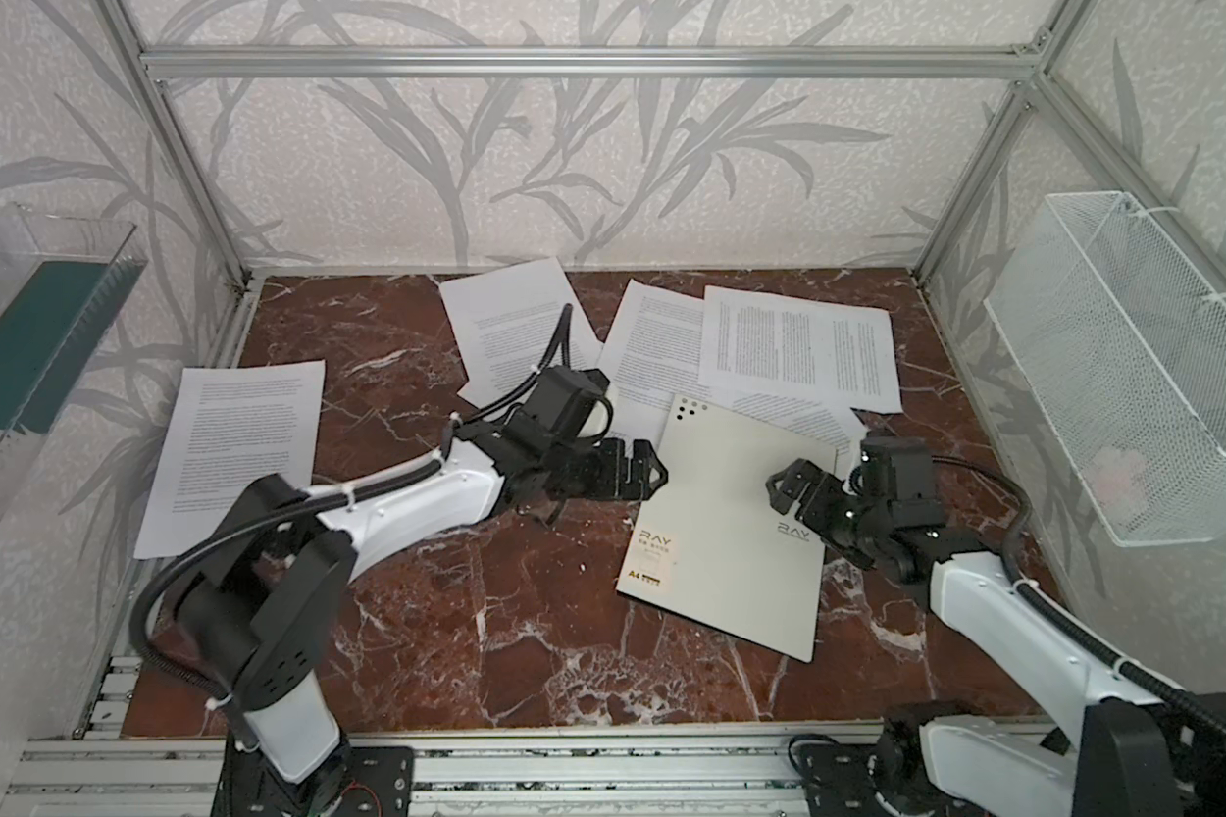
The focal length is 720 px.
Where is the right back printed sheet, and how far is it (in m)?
(842, 354), 1.138 m
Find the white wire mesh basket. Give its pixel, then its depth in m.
(1151, 423), 0.800 m
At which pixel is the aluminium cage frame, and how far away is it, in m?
(155, 572), 0.929 m
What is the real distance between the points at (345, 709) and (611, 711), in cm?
29.8
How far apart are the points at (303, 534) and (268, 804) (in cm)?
43.2
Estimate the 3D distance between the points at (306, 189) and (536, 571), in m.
0.686
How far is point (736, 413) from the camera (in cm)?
105.9
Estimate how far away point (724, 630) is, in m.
0.849
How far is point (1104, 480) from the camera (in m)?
0.754
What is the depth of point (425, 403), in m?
1.070
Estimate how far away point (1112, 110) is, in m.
0.880
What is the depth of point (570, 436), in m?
0.722
